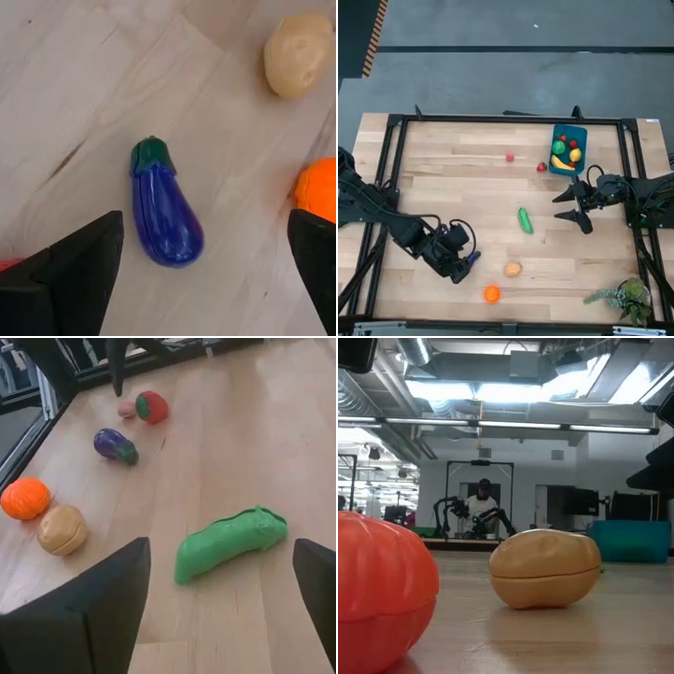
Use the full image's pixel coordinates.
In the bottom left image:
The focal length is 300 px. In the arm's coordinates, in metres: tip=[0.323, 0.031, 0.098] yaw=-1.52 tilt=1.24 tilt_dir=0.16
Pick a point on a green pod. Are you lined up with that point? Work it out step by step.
Green pod: at (229, 543)
Going straight down, the gripper lands at: (268, 670)
Error right in the picture ≈ -0.012 m
Error up in the picture ≈ 0.080 m
Picture right, in the arm's axes = (cos(yaw), sin(yaw)) = (cos(-1.52), sin(-1.52)) = (0.051, -0.999)
Picture up, in the arm's axes = (-sin(yaw), cos(yaw)) = (0.999, 0.051)
Move = error right × picture right + error up × picture up = -0.012 × (0.051, -0.999) + 0.080 × (0.999, 0.051) = (0.079, 0.016) m
Target = tip + move = (0.323, 0.031) + (0.079, 0.016) = (0.402, 0.047) m
Distance to move = √(0.079² + 0.016²) = 0.081 m
Lined up (within 0.02 m)? 0.081 ≥ 0.02, so no
